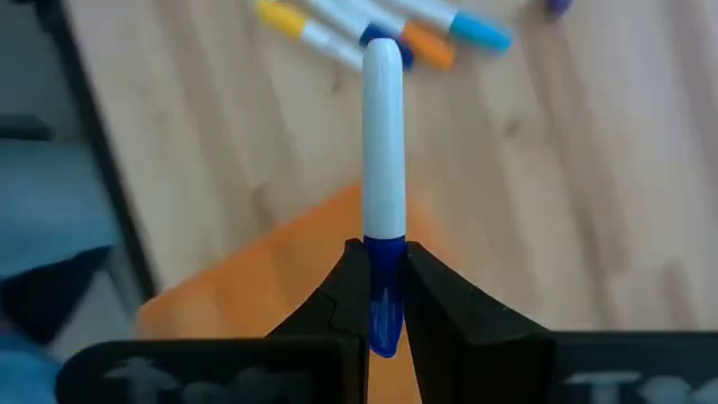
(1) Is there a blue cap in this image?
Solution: yes
